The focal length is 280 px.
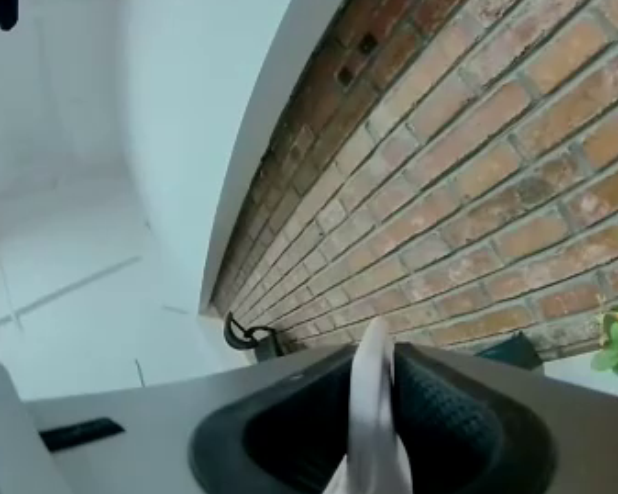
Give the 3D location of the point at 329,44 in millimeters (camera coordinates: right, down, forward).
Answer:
(21, -385, 451)

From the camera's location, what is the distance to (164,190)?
142.4 centimetres

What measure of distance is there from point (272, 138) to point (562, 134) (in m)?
0.67

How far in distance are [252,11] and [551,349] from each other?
0.77m

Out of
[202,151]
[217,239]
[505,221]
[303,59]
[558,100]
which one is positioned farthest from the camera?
[217,239]

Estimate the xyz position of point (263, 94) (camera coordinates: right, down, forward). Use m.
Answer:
(-0.098, -0.284, 0.487)

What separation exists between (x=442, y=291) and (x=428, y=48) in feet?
1.41

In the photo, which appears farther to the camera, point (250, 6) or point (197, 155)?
point (197, 155)

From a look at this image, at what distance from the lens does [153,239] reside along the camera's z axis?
267.5 cm

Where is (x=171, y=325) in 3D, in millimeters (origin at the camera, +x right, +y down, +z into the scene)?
(-1235, 708, 2461)

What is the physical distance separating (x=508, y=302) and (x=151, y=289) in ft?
9.14

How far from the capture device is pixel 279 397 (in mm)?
80

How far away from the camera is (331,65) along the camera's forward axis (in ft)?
1.54

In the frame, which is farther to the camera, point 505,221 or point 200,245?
point 200,245

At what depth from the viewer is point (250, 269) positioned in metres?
1.29

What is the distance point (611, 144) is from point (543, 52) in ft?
0.47

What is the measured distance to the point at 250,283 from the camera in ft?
4.54

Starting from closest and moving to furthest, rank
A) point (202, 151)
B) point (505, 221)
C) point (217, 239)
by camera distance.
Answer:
1. point (505, 221)
2. point (202, 151)
3. point (217, 239)

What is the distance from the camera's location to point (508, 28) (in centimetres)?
21.9

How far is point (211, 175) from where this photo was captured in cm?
76.2

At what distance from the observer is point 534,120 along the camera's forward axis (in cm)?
24.9

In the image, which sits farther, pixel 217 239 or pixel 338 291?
pixel 217 239

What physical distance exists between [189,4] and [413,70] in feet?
1.88
